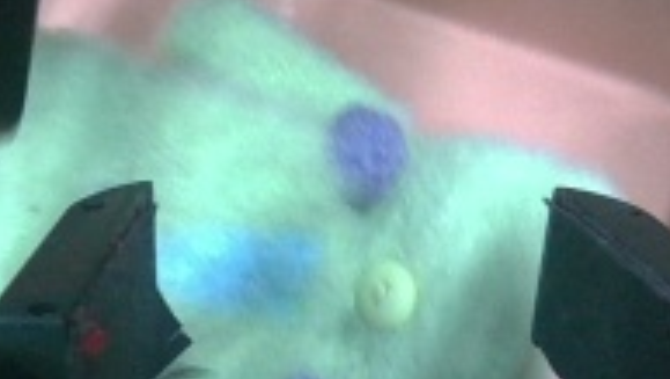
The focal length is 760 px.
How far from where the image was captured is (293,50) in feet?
0.462

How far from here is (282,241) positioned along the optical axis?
12.2 cm

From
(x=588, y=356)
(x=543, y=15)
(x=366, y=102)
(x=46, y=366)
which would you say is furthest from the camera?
(x=543, y=15)

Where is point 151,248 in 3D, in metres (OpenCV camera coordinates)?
(-0.024, 0.008, 0.097)

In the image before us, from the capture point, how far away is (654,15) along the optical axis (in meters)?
0.141

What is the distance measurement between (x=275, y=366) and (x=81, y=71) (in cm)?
5.9

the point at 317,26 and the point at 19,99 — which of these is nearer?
the point at 19,99

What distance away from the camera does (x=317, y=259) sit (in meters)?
0.125

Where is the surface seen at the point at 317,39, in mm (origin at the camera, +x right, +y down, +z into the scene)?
(-5, -35, 180)

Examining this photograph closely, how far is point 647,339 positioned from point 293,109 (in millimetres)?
72

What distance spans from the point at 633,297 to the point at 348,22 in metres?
0.115

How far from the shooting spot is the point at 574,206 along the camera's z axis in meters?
0.094

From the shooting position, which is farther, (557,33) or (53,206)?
(557,33)

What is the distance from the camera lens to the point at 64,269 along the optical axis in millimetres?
78

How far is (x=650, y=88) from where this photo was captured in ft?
0.530

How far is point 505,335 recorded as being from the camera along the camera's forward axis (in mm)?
111

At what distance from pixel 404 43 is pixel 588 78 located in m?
0.041

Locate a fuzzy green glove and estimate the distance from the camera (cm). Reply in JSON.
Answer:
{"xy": [275, 272], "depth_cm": 12.3}
